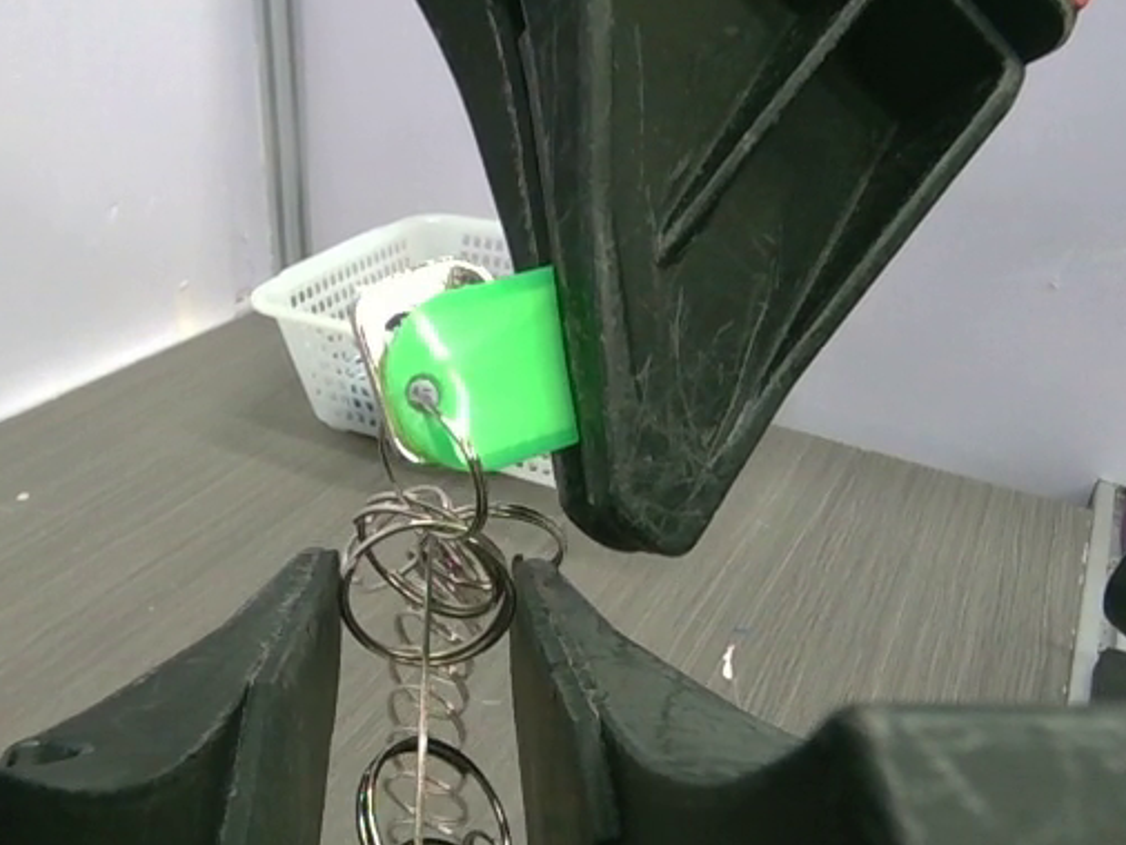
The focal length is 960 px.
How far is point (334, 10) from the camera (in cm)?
85.2
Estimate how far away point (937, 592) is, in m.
0.558
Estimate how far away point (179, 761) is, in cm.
6.8
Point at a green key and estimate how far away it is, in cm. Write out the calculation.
Location: (475, 352)
Edge pixels: (461, 286), (488, 469)
Apparent size = sqrt((488 - 461)^2 + (469 - 286)^2) = 185 px
True size: about 2.2 cm
Depth = focal length * true size / apparent size = 960 * 2.2 / 185 = 11.4 cm
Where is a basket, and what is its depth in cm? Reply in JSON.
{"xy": [323, 343], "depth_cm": 65.1}
